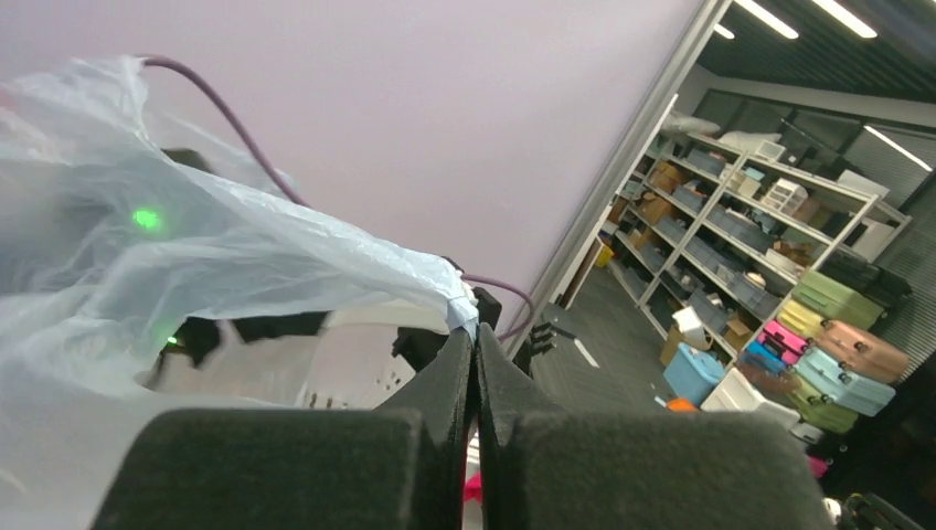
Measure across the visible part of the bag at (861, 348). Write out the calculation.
Real size ≈ 26.2 cm
Endpoints: (853, 370), (869, 332)
Size in pixels = √((869 - 853)² + (370 - 332)²) = 41 px
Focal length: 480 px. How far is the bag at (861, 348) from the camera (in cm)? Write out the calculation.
Distance from the camera = focal length × real size / size in pixels = 480 × 26.2 / 41 = 306.7 cm
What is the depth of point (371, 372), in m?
0.89
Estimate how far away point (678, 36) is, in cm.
68.5
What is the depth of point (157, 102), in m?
0.64
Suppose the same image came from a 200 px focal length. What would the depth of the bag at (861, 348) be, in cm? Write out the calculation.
Distance from the camera = focal length × real size / size in pixels = 200 × 26.2 / 41 = 127.8 cm
